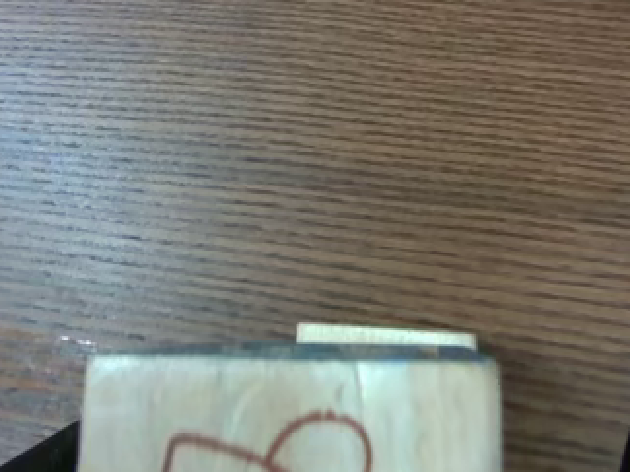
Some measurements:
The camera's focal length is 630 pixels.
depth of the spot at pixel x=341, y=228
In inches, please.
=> 5.4
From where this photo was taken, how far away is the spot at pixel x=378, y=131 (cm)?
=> 13.9
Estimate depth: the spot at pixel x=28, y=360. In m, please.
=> 0.146
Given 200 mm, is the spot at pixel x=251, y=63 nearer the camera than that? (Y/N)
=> Y
